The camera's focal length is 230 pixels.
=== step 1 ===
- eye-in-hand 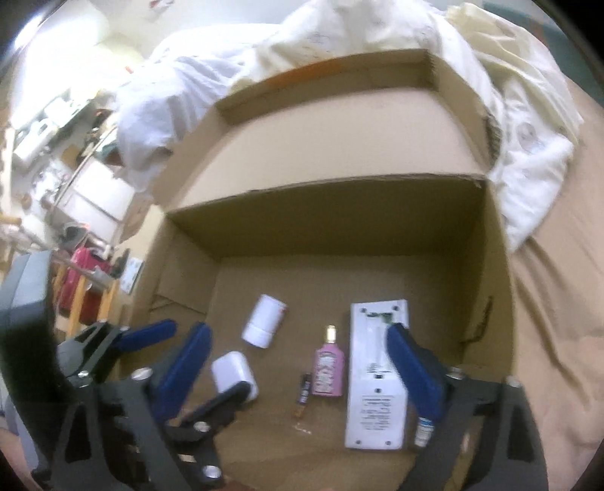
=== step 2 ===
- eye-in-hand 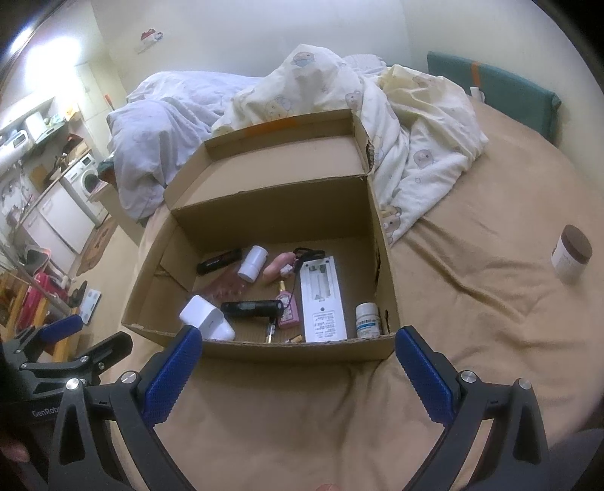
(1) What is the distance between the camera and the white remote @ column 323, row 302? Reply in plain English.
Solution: The distance between the lens and the white remote @ column 323, row 302 is 253 mm.
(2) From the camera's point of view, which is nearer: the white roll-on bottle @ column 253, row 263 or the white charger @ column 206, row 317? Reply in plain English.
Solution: Weighing the white roll-on bottle @ column 253, row 263 against the white charger @ column 206, row 317 for camera distance, the nearer is the white charger.
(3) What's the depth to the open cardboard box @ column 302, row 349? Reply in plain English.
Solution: The z-distance from the camera to the open cardboard box @ column 302, row 349 is 172 mm.
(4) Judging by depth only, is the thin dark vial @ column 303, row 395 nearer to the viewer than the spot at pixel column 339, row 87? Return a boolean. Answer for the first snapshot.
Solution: True
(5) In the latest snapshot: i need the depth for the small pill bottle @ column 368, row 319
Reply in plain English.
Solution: In camera coordinates, the small pill bottle @ column 368, row 319 has a depth of 227 mm.
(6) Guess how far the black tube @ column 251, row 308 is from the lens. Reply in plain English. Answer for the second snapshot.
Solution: Seen from the camera, the black tube @ column 251, row 308 lies at a depth of 267 mm.
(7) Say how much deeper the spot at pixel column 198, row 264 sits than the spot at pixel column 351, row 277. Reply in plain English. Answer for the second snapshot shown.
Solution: The depth offset of the spot at pixel column 198, row 264 relative to the spot at pixel column 351, row 277 is 63 mm.
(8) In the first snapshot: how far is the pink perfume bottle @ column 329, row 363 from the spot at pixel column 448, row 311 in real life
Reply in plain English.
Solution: The 3D distance between the spot at pixel column 448, row 311 and the pink perfume bottle @ column 329, row 363 comes to 107 mm.
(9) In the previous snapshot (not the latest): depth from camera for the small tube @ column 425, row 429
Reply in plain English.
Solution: From where the picture was taken, the small tube @ column 425, row 429 is about 117 mm away.
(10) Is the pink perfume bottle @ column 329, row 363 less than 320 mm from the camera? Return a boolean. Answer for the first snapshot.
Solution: True
